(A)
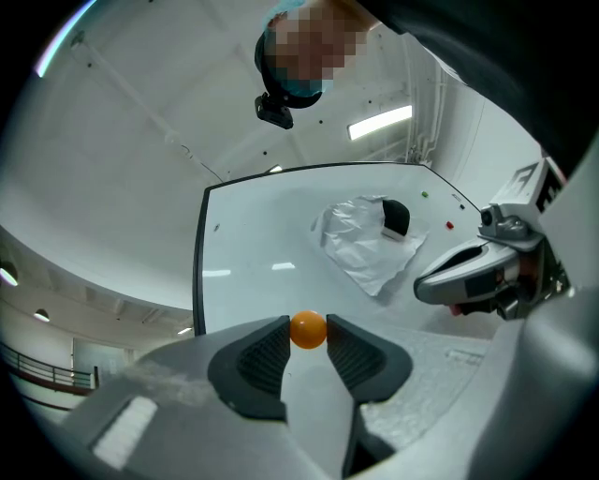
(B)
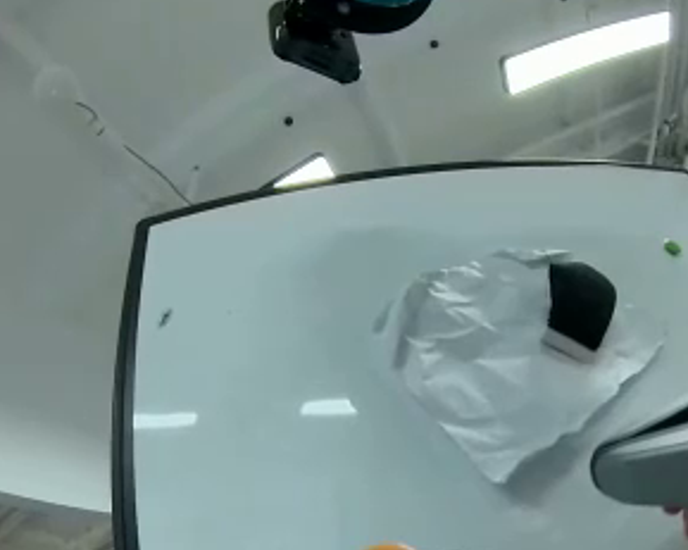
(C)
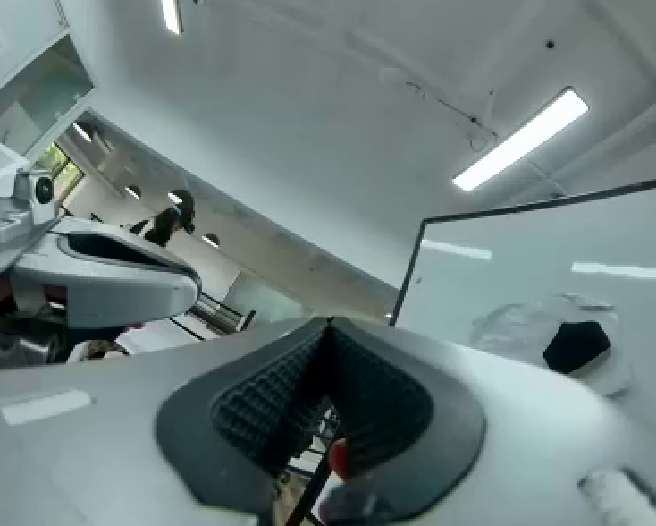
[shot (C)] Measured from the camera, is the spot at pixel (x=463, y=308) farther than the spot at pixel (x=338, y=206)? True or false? false
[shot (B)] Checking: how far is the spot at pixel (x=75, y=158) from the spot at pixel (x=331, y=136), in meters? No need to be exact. 1.7 m
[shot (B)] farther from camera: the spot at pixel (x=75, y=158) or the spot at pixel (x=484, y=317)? the spot at pixel (x=75, y=158)
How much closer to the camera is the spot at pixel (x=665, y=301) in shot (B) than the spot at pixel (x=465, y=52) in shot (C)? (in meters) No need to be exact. 1.4 m
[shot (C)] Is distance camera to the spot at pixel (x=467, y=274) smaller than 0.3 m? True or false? false
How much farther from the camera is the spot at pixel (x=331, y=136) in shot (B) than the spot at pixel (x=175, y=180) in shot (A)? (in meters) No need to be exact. 1.0 m
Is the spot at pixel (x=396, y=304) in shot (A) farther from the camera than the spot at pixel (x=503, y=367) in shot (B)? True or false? false
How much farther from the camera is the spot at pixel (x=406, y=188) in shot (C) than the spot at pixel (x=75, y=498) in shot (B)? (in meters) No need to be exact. 1.5 m
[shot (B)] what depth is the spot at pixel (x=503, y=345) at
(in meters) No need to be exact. 0.3 m
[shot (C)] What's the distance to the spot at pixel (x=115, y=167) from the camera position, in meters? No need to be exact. 5.1 m
